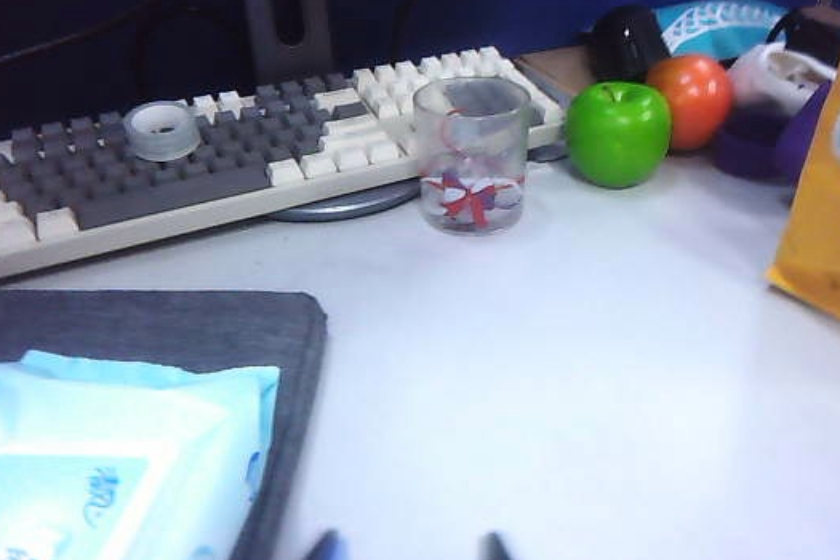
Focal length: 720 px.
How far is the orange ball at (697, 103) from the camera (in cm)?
58.1
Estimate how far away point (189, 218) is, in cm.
48.0
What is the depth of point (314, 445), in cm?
34.7
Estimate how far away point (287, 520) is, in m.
0.312
